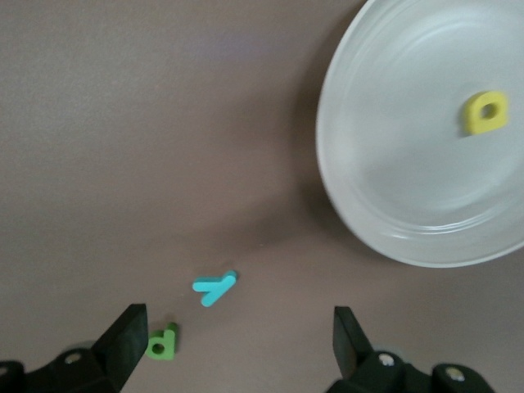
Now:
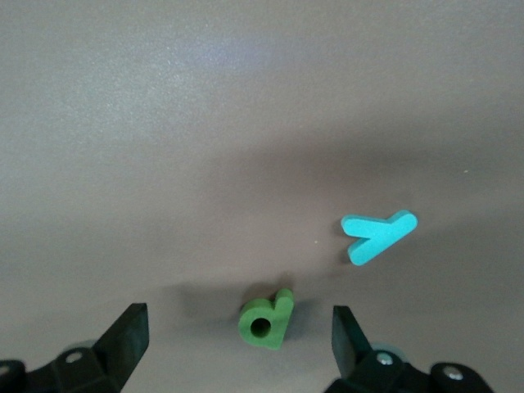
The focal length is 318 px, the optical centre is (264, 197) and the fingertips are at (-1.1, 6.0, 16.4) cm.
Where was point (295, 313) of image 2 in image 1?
[180, 335]
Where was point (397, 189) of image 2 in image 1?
[222, 260]
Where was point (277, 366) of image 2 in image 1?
[176, 367]
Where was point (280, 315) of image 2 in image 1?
[167, 340]
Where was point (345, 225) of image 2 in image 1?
[194, 286]
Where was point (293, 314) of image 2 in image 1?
[178, 336]
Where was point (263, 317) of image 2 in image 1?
[158, 343]
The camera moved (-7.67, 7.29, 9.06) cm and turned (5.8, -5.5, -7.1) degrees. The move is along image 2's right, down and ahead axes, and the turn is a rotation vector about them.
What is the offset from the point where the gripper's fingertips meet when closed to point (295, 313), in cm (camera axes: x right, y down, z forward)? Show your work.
Match in image 1: (180, 335)
Lens distortion: small
Without the rotation = (180, 335) rotated by (-5.8, 5.5, 7.1) degrees = (190, 361)
Shift in x = 190 − 295 = -105 px
Pixels from centre = 190 − 264 = -74 px
Depth = (focal length × move right − pixels from centre × move ahead) / shift = (318 × (-7.67) − (-74) × 9.06) / (-105) = (-2439.06 − (-670.44)) / (-105) = -1768.62 / (-105) = 16.8 cm
Right of the camera = (x − centre x) × depth / focal length = (295 − 264) × 16.8 / 318 = 1.6 cm
Down from the camera = (y − centre y) × depth / focal length = (313 − 197) × 16.8 / 318 = 6.1 cm
Offset = (right, down, depth) − fingertips = (1.6, 6.1, 16.8) − (-1.1, 6.0, 16.4) = (2.7, 0.1, 0.4) cm
Between the fingers? maybe
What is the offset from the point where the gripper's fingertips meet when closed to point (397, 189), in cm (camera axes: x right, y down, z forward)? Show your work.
Match in image 1: (222, 260)
Lens distortion: small
Without the rotation = (222, 260) rotated by (-5.8, 5.5, 7.1) degrees = (242, 290)
Shift in x = 242 − 397 = -155 px
Pixels from centre = 242 − 264 = -22 px
Depth = (focal length × move right − pixels from centre × move ahead) / shift = (318 × (-7.67) − (-22) × 9.06) / (-155) = (-2439.06 − (-199.32)) / (-155) = -2239.74 / (-155) = 14.4 cm
Right of the camera = (x − centre x) × depth / focal length = (397 − 264) × 14.4 / 318 = 6.0 cm
Down from the camera = (y − centre y) × depth / focal length = (189 − 197) × 14.4 / 318 = -0.4 cm
Offset = (right, down, depth) − fingertips = (6.0, -0.4, 14.4) − (-1.1, 6.0, 16.4) = (7.1, -6.4, -2.0) cm
Between the fingers? no
